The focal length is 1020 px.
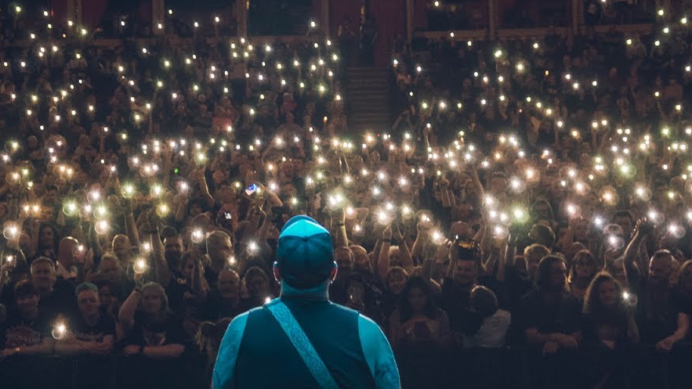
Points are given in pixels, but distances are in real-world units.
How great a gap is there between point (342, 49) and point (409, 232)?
46.8 ft

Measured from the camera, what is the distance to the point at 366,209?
12567mm

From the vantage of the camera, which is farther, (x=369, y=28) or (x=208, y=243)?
(x=369, y=28)

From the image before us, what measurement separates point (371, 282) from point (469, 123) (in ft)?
35.7

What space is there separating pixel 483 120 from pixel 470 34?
10.1 m

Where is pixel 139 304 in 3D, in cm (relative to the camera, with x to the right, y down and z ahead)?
(-177, 94, 864)

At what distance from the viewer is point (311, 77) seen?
21.8 meters

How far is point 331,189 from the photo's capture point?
46.2 ft

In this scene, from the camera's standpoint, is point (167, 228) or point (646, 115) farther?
point (646, 115)

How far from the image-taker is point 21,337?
28.5 feet

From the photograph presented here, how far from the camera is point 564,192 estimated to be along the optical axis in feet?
44.5

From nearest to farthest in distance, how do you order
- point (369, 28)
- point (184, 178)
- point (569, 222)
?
point (569, 222)
point (184, 178)
point (369, 28)

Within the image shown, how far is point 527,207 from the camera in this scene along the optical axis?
41.8 ft

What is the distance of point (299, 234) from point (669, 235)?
26.4 feet

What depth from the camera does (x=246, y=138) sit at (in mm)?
20160

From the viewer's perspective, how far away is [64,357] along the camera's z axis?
325 inches

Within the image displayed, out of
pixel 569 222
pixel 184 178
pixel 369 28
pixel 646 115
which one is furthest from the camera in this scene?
pixel 369 28

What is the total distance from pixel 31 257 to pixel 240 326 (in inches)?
301

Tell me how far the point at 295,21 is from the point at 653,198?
64.3 ft

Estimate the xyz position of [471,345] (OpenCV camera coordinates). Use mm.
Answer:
(1072, 1295, 8742)

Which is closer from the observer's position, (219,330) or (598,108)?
(219,330)

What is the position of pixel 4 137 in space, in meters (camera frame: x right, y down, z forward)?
(-6.66, -1.12, 19.61)

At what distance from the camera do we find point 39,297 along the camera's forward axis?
8.83 m
